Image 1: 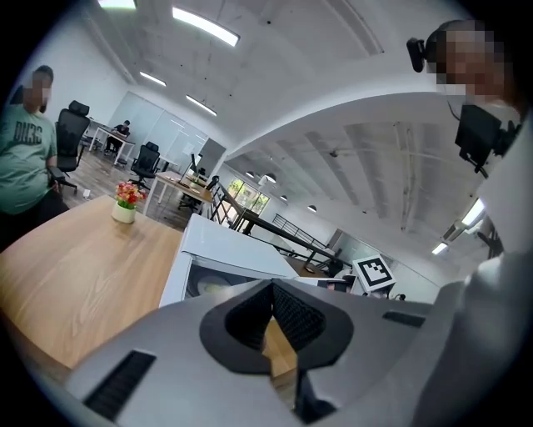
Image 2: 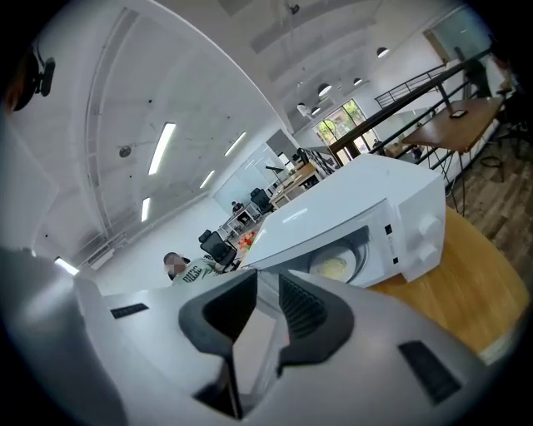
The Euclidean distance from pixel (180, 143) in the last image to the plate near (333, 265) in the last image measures 4.20 m.
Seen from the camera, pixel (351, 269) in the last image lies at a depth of 0.30 m.
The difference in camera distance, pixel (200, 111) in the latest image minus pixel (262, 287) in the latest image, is 2.09 m.
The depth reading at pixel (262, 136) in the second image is 4.67 m.
